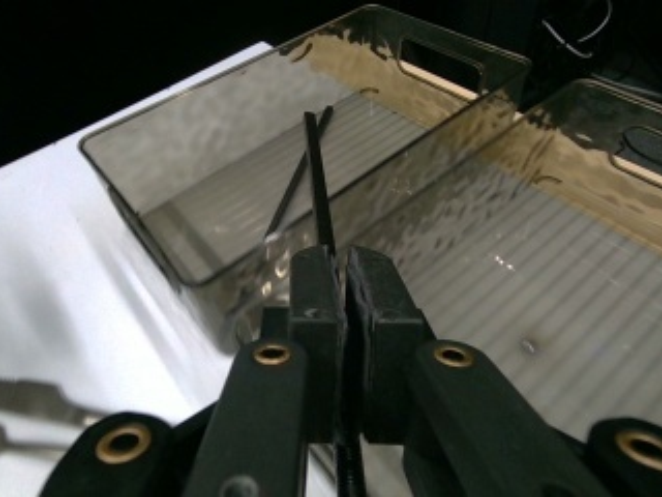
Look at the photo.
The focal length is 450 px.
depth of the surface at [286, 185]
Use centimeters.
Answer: 34.7 cm
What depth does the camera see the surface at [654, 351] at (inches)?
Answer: 9.9 in
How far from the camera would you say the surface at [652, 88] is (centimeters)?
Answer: 143.4 cm
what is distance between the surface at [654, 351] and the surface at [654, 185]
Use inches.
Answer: 4.0 in
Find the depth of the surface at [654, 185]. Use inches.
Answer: 11.2 in
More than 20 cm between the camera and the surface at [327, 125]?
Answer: Yep
